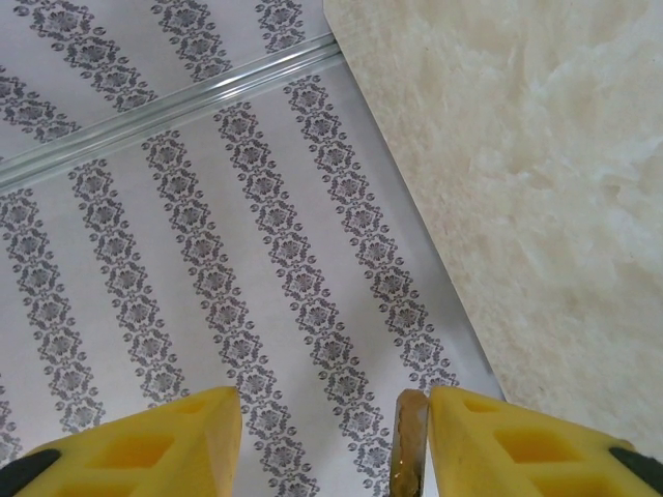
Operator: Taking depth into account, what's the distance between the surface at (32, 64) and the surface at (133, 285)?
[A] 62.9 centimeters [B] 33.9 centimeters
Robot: B
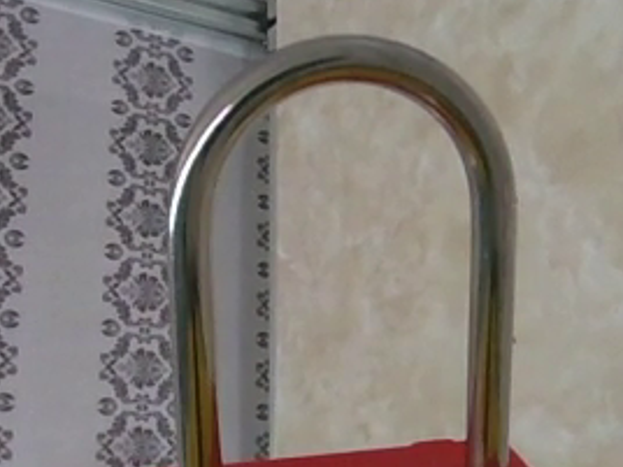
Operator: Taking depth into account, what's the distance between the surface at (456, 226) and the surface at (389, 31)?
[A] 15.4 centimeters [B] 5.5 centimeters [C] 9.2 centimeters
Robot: A
